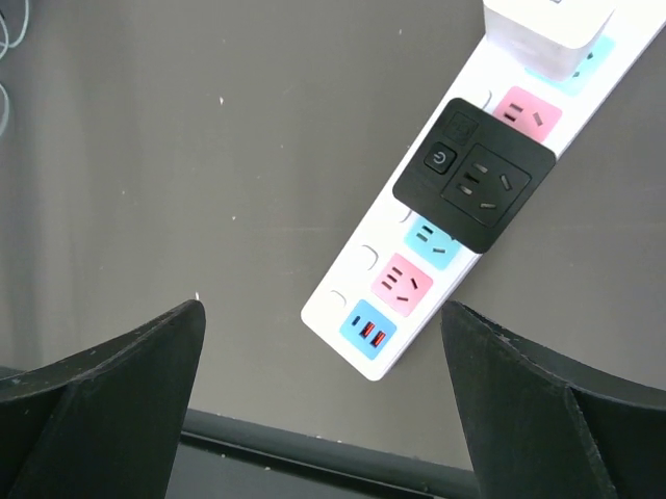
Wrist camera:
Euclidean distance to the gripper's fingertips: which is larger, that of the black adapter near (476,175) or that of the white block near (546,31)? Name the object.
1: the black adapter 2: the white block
2: the white block
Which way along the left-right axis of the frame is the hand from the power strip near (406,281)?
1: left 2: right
1: left
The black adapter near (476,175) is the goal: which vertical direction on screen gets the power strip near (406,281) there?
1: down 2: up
2: up
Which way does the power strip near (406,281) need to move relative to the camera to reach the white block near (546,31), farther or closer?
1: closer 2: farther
1: closer
